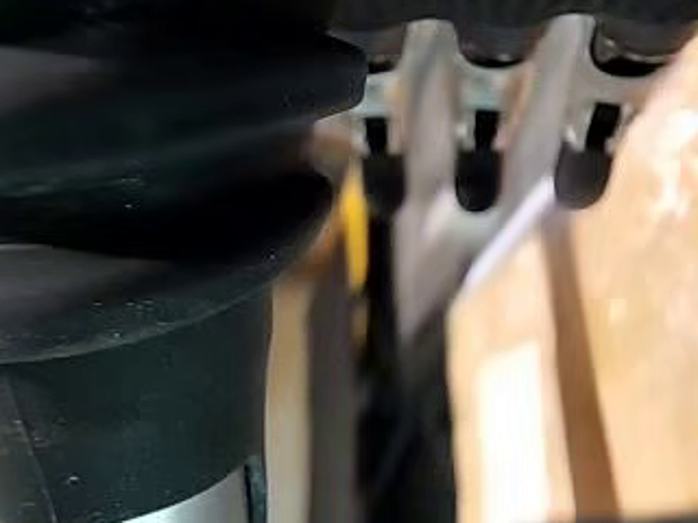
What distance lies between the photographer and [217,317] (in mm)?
68

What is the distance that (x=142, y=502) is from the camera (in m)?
0.073

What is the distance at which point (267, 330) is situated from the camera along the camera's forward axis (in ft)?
0.249

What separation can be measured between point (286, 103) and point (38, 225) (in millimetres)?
24

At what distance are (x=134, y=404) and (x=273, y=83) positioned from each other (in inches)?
1.36

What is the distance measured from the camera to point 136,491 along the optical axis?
0.236 feet

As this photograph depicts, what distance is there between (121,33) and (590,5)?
0.215 feet

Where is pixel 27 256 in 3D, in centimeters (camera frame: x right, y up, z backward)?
(-2.7, 0.0, -5.8)

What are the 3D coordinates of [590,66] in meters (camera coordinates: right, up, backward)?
(0.048, 0.038, -0.130)

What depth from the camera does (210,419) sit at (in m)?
0.073

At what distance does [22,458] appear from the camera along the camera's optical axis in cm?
6.7

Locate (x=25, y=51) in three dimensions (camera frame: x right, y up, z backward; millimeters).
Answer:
(-23, 15, -49)

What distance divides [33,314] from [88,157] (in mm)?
15

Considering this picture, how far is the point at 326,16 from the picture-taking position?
6.2cm

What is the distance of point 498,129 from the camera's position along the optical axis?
16.7 cm

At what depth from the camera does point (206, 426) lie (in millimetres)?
73

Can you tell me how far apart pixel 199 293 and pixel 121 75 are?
0.020 metres
